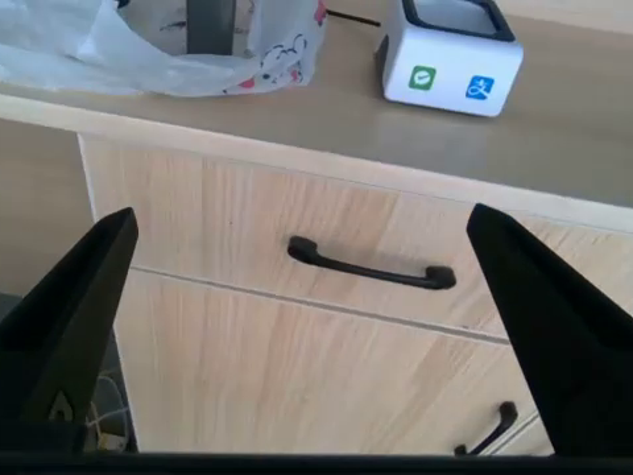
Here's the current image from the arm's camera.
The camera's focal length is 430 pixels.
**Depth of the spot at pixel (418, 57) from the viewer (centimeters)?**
32.7 cm

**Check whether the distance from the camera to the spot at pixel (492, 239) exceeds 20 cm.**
No

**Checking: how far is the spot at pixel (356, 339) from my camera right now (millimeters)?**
421 mm

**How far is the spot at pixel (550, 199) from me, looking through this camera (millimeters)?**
302 mm

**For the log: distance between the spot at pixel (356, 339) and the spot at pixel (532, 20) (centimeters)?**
52.1 cm

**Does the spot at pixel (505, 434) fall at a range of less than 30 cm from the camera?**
No

